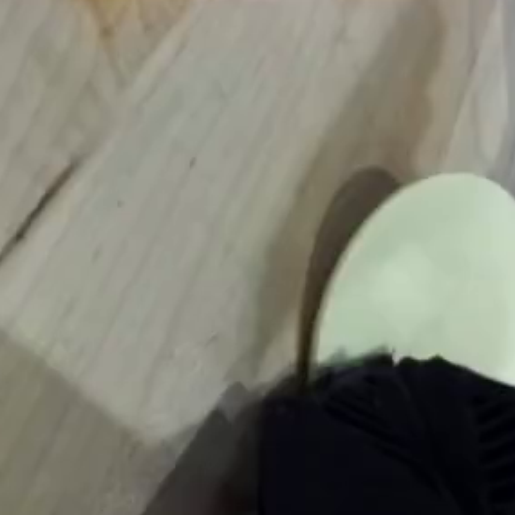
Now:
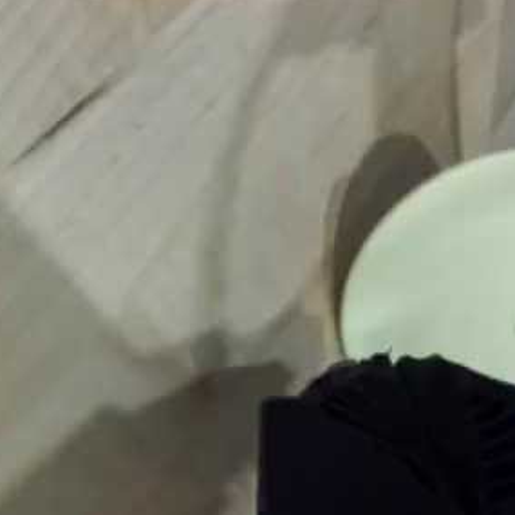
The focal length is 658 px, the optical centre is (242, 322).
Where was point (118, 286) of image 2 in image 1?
[121, 402]
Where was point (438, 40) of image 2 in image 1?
[396, 48]
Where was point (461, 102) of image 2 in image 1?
[422, 110]
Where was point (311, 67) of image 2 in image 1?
[288, 98]
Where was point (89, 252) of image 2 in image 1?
[84, 370]
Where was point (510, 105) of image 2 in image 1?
[461, 106]
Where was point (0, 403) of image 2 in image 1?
out of view
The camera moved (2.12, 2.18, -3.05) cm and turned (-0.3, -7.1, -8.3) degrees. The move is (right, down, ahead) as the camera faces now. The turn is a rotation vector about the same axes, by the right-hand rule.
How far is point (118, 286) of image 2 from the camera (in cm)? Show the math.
Same point in image 1: (121, 402)
Lens distortion: small
Corrected for the turn = (121, 402) rotated by (0.3, 7.1, 8.3) degrees = (194, 385)
Shift in y = 385 - 286 = 99 px
Pixels from centre = 385 - 322 = 63 px
Depth = (focal length * move down - pixels from centre * move ahead) / shift = (658 * 2.18 - 63 * (-3.05)) / 99 = (1434.44 - (-192.15)) / 99 = 1626.59 / 99 = 16.4 cm
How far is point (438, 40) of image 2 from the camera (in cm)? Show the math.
Same point in image 1: (396, 48)
Lens distortion: small
Corrected for the turn = (396, 48) rotated by (0.3, 7.1, 8.3) degrees = (526, 65)
Shift in x = 526 - 438 = 88 px
Pixels from centre = 526 - 242 = 284 px
Depth = (focal length * move right - pixels from centre * move ahead) / shift = (658 * 2.12 - 284 * (-3.05)) / 88 = (1394.96 - (-866.2)) / 88 = 2261.16 / 88 = 25.7 cm
